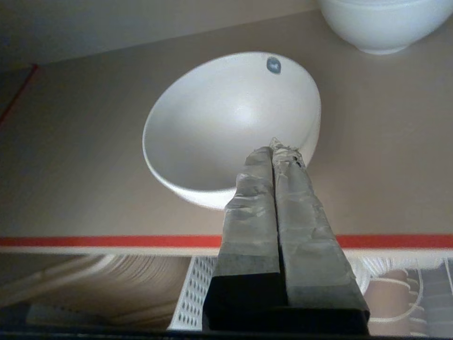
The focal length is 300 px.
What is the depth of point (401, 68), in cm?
25.9
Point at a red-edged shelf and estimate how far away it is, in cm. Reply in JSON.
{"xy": [62, 161], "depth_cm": 30.9}
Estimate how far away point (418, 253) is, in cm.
18.1
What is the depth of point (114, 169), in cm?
28.2
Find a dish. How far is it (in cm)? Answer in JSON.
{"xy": [221, 123], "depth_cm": 24.7}
